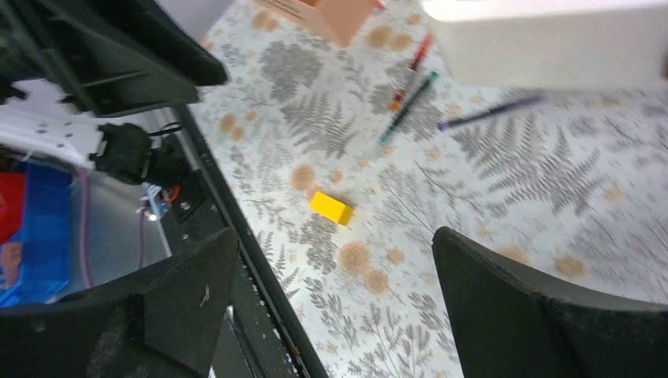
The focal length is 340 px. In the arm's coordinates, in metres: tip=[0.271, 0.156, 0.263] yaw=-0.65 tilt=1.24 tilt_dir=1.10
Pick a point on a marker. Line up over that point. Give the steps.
Marker: pixel (432, 78)
Where the gripper would land: (448, 275)
Error right in the image ≈ 0.007 m, after correcting for the viewing angle (in raw pixels, the point is left of the landing spot)
Error up in the image ≈ 0.249 m
Image right, in the arm's axes = (cos(yaw), sin(yaw)) = (cos(-0.65), sin(-0.65)) = (0.796, -0.605)
Image up, in the arm's axes = (-sin(yaw), cos(yaw)) = (0.605, 0.796)
Move = error right × image right + error up × image up = 0.007 × (0.796, -0.605) + 0.249 × (0.605, 0.796) = (0.156, 0.194) m
Goal = tip + move = (0.271, 0.156) + (0.156, 0.194) = (0.427, 0.350) m
Distance to move = √(0.156² + 0.194²) = 0.249 m
Already lined up (within 0.02 m)? 0.249 ≥ 0.02, so no
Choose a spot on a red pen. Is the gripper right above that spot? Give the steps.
Red pen: pixel (425, 45)
Where the gripper would land: (448, 275)
Error right in the image ≈ 0.003 m
Error up in the image ≈ 0.303 m
Image right, in the arm's axes = (cos(yaw), sin(yaw)) = (cos(-0.65), sin(-0.65)) = (0.796, -0.605)
Image up, in the arm's axes = (-sin(yaw), cos(yaw)) = (0.605, 0.796)
Move = error right × image right + error up × image up = 0.003 × (0.796, -0.605) + 0.303 × (0.605, 0.796) = (0.186, 0.239) m
Goal = tip + move = (0.271, 0.156) + (0.186, 0.239) = (0.457, 0.395) m
Distance to move = √(0.186² + 0.239²) = 0.303 m
Lined up (within 0.02 m)? 0.303 ≥ 0.02, so no
